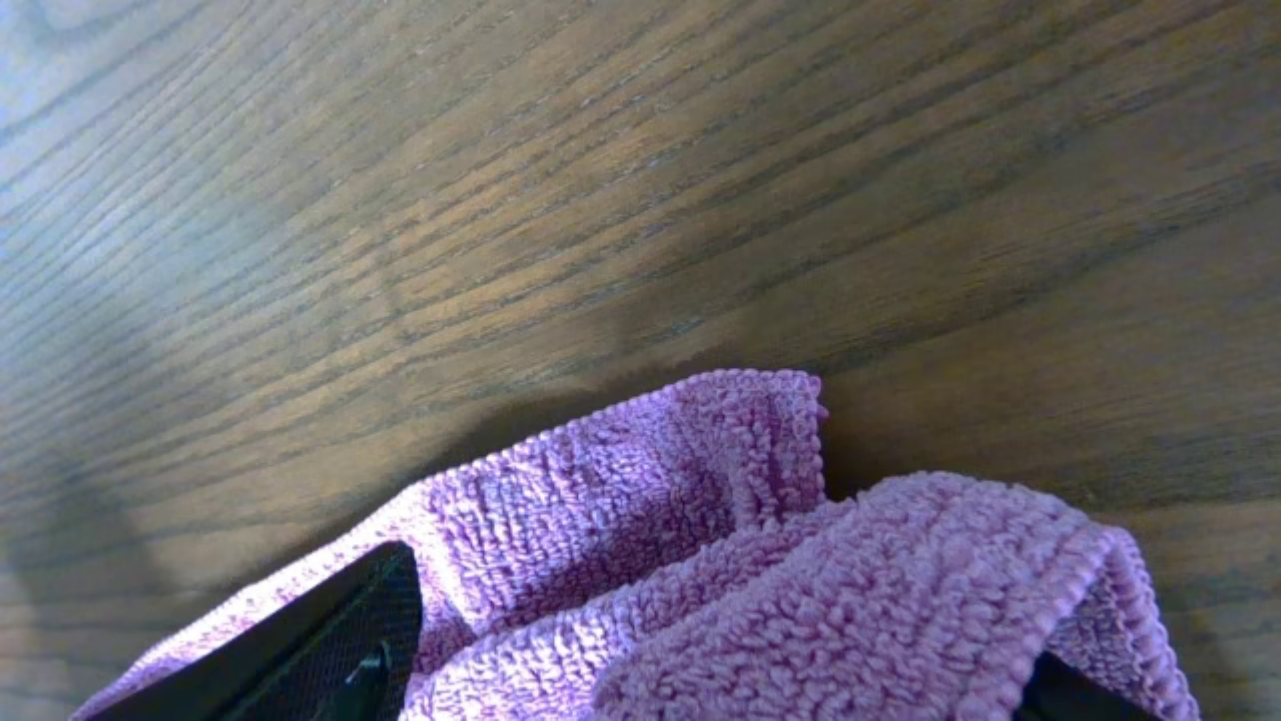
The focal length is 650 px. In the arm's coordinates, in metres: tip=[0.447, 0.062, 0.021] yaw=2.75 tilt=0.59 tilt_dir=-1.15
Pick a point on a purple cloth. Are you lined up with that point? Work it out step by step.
Purple cloth: pixel (655, 587)
Where the gripper would land: (666, 569)
Gap right in the picture ≈ -0.002 m
Gap up in the picture ≈ -0.004 m
Picture right, in the arm's axes = (cos(yaw), sin(yaw)) = (cos(2.75), sin(2.75)) = (-0.924, 0.382)
Picture up, in the arm's axes = (-sin(yaw), cos(yaw)) = (-0.382, -0.924)
Move = gap right × picture right + gap up × picture up = -0.002 × (-0.924, 0.382) + (-0.004) × (-0.382, -0.924) = (0.003, 0.003) m
Goal = tip + move = (0.447, 0.062) + (0.003, 0.003) = (0.450, 0.065) m
Distance to move = √(0.003² + 0.003²) = 0.004 m
Lined up (within 0.02 m)? 0.004 < 0.02, so yes
